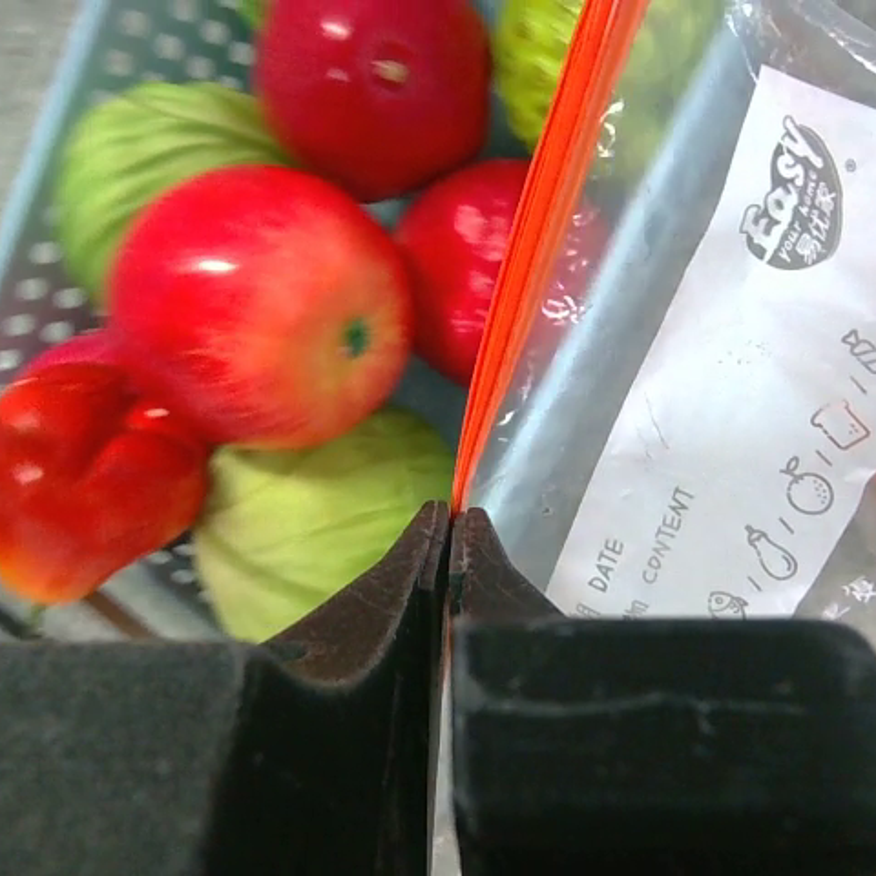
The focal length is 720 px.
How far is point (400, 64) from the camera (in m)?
0.20
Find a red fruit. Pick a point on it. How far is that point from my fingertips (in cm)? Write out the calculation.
Where the fingertips would meet: pixel (467, 514), depth ≈ 14.9 cm
Red fruit: pixel (369, 86), depth ≈ 20.2 cm
Forward = object depth − fingertip depth = 20.2 − 14.9 = 5.3 cm
Right of the fingertips ≈ -2.9 cm
Down from the fingertips ≈ -11.5 cm
Straight-line distance = √(forward² + right² + down²) = √(5.3² + (-2.9)² + (-11.5)²) = 13.0 cm
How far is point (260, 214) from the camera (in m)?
0.17
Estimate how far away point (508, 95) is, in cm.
21.6
